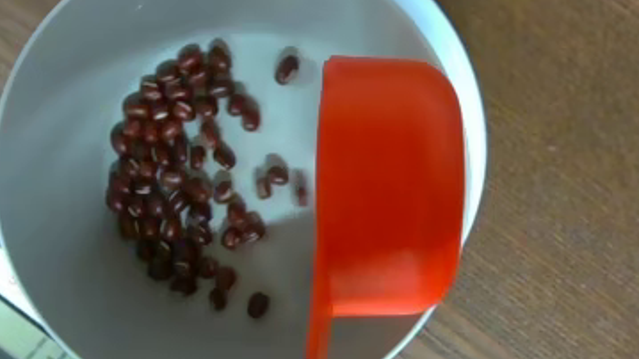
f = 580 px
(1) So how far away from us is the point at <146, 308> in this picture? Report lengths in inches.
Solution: 6.8in
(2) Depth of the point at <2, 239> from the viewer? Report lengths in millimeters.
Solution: 145mm
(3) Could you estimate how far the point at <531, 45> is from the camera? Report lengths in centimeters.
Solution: 22.4cm
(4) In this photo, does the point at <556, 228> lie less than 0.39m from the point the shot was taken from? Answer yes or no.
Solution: Yes
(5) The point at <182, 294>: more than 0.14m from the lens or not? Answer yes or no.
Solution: Yes
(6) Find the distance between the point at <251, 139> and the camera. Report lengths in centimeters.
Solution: 18.6cm
